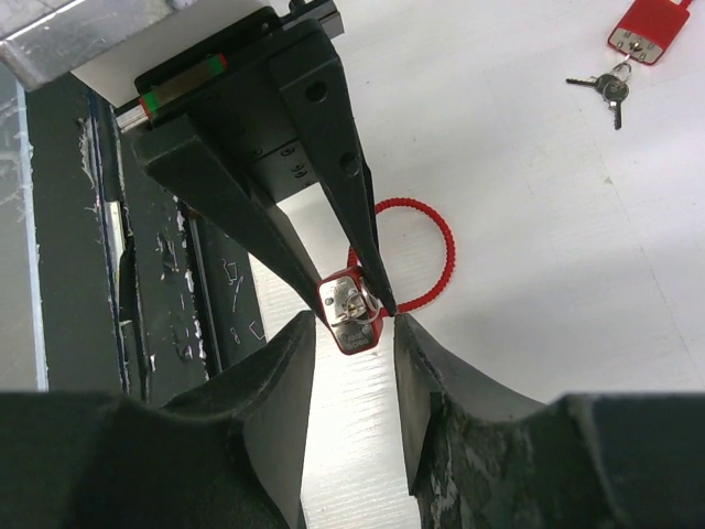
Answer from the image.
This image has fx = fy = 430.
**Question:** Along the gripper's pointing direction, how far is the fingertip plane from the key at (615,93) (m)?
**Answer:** Something like 0.181 metres.

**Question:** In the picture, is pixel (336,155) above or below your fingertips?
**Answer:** In the picture, pixel (336,155) is above the fingertips.

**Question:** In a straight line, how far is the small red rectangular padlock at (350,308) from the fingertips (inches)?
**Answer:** The gap is 0.9 inches.

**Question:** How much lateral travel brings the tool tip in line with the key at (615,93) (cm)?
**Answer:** 16.6 centimetres to the right.

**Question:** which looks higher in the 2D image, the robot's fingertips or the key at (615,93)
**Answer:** The key at (615,93) is higher in the 2D image.

